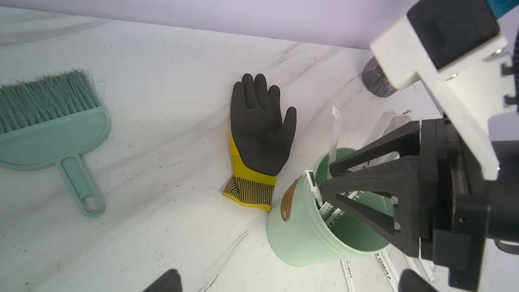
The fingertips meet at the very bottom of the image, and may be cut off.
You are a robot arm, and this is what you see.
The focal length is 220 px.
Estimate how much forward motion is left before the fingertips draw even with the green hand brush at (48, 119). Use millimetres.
Moving straight along its axis, the tool tip reaches the level of the green hand brush at (48, 119) after 201 mm.
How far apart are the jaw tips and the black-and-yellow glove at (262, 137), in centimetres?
The gap from the gripper tips to the black-and-yellow glove at (262, 137) is around 29.2 cm.
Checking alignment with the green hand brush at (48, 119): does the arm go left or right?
To bring the tool in line with the green hand brush at (48, 119), nudge it left.
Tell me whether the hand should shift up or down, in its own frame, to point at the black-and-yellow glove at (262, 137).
For pointing at the black-and-yellow glove at (262, 137), the required vertical shift in the tool frame is down.
